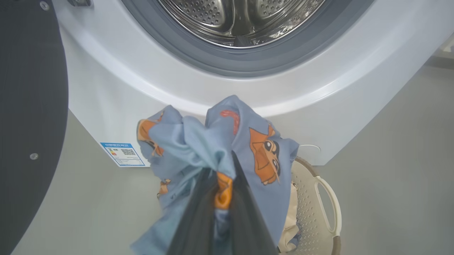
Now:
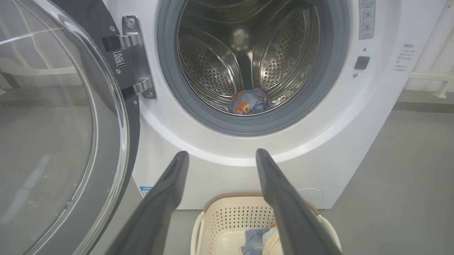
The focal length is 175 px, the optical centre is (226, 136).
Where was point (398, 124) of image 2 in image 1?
hidden
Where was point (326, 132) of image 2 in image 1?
[344, 76]
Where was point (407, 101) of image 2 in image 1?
hidden
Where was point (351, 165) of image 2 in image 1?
[361, 120]
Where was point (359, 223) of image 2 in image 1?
[349, 181]
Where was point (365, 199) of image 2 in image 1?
[358, 156]
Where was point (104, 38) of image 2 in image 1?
out of view
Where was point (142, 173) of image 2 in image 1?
[97, 125]
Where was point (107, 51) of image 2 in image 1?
out of view
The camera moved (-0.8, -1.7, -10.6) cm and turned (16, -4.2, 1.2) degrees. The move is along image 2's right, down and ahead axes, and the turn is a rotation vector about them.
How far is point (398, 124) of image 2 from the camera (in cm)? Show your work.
In image 1: hidden, so can't triangulate
Estimated depth ≈ 102.9 cm
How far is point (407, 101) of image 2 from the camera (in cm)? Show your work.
In image 1: hidden, so can't triangulate
Estimated depth ≈ 116.5 cm
